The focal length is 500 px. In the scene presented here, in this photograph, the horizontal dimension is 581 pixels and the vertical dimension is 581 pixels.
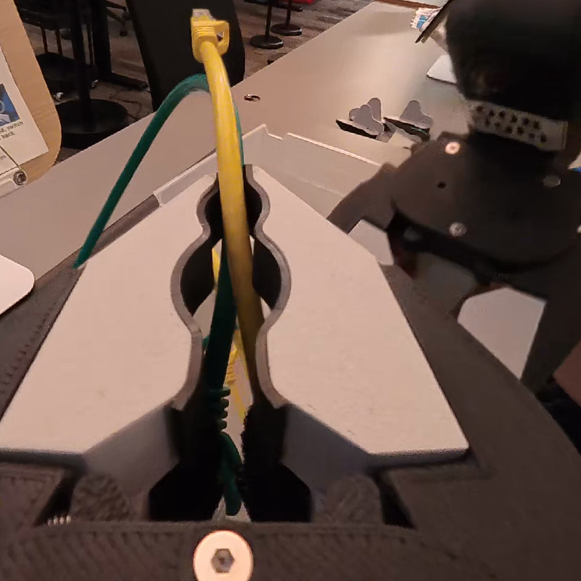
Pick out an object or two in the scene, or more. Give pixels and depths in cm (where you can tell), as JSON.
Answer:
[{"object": "green cord", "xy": [140, 158]}, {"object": "free yellow plug", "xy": [208, 31], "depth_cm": 14.4}, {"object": "yellow cord", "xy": [226, 140]}]

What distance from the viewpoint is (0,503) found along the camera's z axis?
0.197 ft

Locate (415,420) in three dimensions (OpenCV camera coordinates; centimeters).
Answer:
(1.6, 1.7, 7.4)

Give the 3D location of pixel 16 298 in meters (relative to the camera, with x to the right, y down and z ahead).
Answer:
(-0.273, 0.004, 0.467)

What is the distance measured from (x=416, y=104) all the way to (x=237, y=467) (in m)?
0.930

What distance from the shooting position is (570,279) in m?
0.194

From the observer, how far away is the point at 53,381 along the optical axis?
7.3 cm

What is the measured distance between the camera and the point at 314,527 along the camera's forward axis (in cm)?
5.8

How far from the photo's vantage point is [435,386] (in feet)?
0.256

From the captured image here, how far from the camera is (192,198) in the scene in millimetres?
113

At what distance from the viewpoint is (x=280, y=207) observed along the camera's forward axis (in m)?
0.112

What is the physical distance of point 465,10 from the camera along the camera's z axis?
0.485 ft
